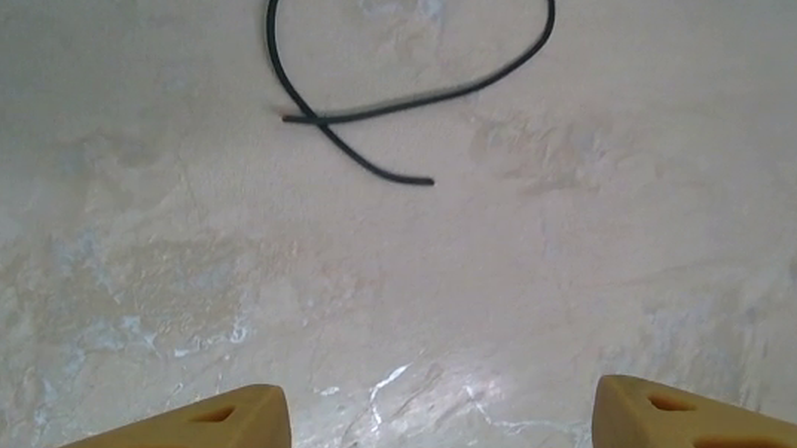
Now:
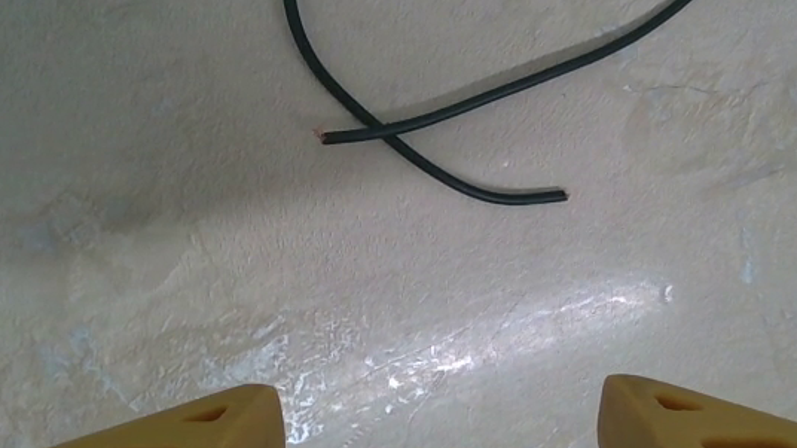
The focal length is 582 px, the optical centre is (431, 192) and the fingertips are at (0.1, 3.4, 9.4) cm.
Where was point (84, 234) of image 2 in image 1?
[104, 164]
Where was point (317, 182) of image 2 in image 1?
[272, 150]
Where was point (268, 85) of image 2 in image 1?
[248, 82]
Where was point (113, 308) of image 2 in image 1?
[115, 221]
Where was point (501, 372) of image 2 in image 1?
[386, 303]
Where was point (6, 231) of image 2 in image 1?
[47, 154]
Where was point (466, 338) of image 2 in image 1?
[363, 274]
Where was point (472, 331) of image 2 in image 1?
[367, 269]
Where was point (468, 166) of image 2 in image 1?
[371, 154]
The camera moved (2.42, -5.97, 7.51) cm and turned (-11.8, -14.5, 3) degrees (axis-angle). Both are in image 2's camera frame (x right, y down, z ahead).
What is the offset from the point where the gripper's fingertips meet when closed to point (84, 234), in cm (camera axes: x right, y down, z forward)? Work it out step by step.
In image 1: (104, 164)
Lens distortion: small
Corrected for the turn = (104, 164) rotated by (11.8, 14.5, -3) degrees = (267, 62)
Disparity in x = 267 − 84 = 183 px
Pixels from centre = 267 − 431 = -164 px
Depth = (focal length × move right − pixels from centre × move ahead) / disparity = (582 × 2.42 − (-164) × 7.51) / 183 = (1408.44 − (-1231.64)) / 183 = 2640.08 / 183 = 14.4 cm
Right of the camera = (x − centre x) × depth / focal length = (84 − 431) × 14.4 / 582 = -8.6 cm
Down from the camera = (y − centre y) × depth / focal length = (234 − 192) × 14.4 / 582 = 1.0 cm
Offset = (right, down, depth) − fingertips = (-8.6, 1.0, 14.4) − (0.1, 3.4, 9.4) = (-8.7, -2.4, 5.0) cm
Between the fingers? no
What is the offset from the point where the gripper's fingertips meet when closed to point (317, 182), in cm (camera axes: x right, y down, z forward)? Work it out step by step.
In image 1: (272, 150)
Lens distortion: small
Corrected for the turn = (272, 150) rotated by (11.8, 14.5, -3) degrees = (416, 34)
Disparity in y = 34 − 182 = -148 px
Pixels from centre = 34 − 192 = -158 px
Depth = (focal length × move down − pixels from centre × move ahead) / disparity = (582 × (-5.97) − (-158) × 7.51) / (-148) = (-3474.54 − (-1186.58)) / (-148) = -2287.96 / (-148) = 15.5 cm
Right of the camera = (x − centre x) × depth / focal length = (317 − 431) × 15.5 / 582 = -3.0 cm
Down from the camera = (y − centre y) × depth / focal length = (182 − 192) × 15.5 / 582 = -0.3 cm
Offset = (right, down, depth) − fingertips = (-3.0, -0.3, 15.5) − (0.1, 3.4, 9.4) = (-3.1, -3.7, 6.1) cm
Between the fingers? no
